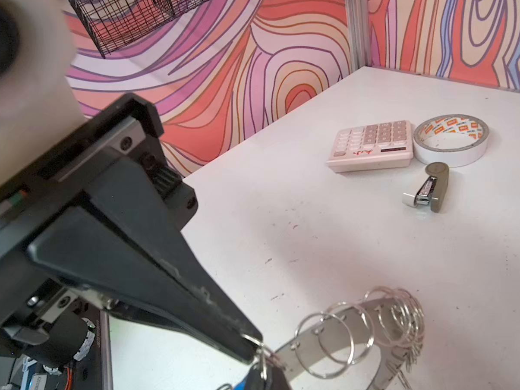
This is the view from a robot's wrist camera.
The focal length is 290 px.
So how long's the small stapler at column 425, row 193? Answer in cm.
5.7
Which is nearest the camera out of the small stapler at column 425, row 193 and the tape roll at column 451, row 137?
small stapler
